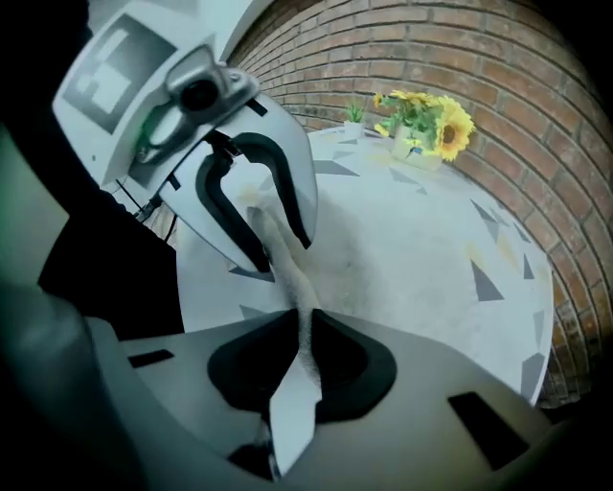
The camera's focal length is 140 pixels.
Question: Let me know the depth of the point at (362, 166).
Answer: It's about 26.5cm away.

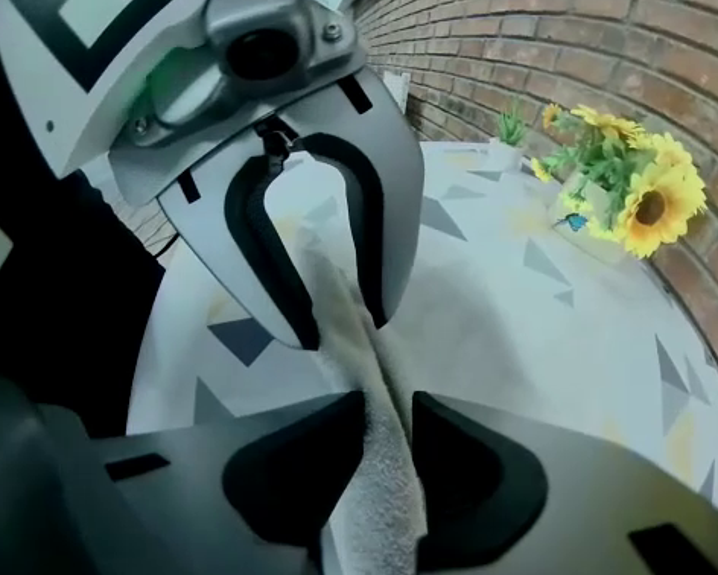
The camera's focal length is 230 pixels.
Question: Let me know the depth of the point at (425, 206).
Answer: It's about 26.6cm away.

